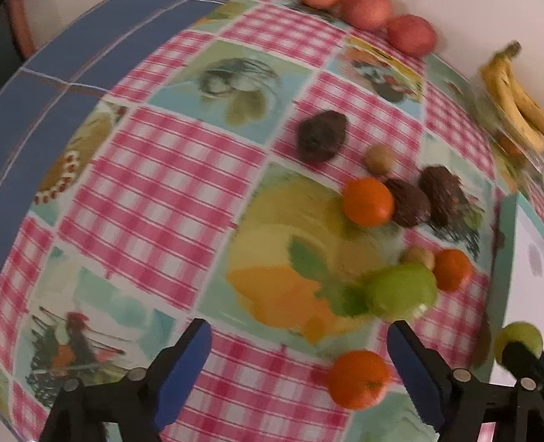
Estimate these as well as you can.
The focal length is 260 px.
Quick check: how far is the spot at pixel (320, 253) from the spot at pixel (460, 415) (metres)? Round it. ~0.13 m.
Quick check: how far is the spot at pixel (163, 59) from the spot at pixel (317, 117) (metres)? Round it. ~0.17 m.
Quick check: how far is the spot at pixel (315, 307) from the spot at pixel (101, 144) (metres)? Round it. ~0.20 m.
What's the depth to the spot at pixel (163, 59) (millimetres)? ~208 mm.
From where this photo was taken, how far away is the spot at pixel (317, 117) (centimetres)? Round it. ~17 cm.
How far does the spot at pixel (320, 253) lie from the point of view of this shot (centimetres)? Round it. ~17 cm.
